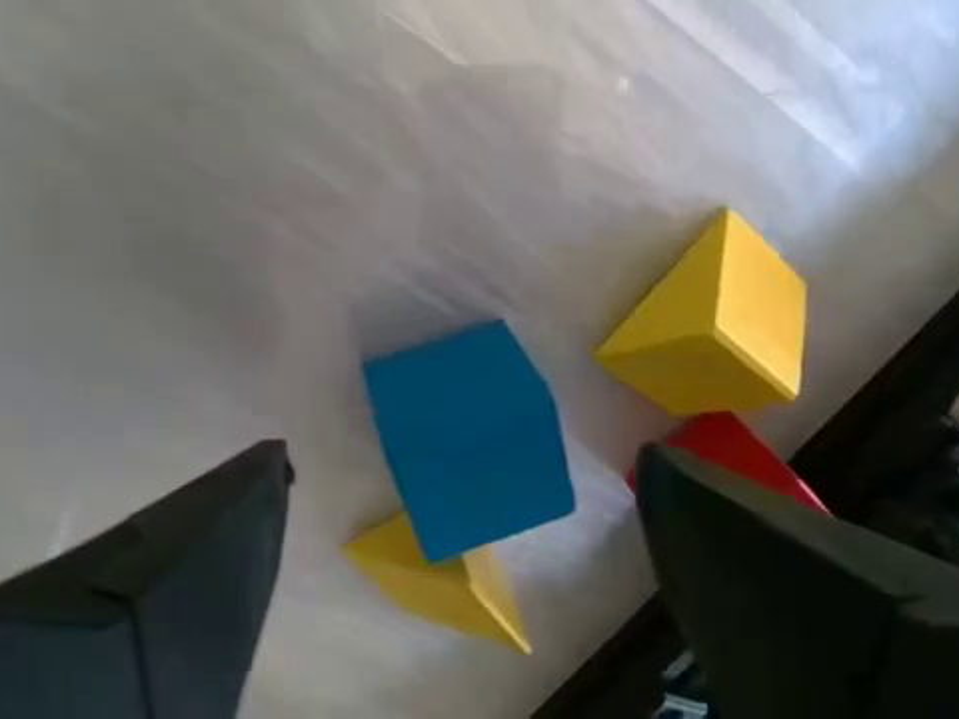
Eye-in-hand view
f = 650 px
[request] Can the hand, opened 2.1 cm, get around the larger yellow block @ x=712, y=318? (yes/no)
[reply] no
[request] Judging from the image, how far is the blue block @ x=468, y=434 from the larger yellow block @ x=712, y=318 in centimeters?
[reply] 4.8 cm
[request] Which has more distance from the camera: the blue block @ x=468, y=434 or the small yellow block @ x=442, y=580?
[reply] the small yellow block
[request] How far off is the larger yellow block @ x=712, y=318 from whoever took this picture in centimeters?
[reply] 11.4 cm
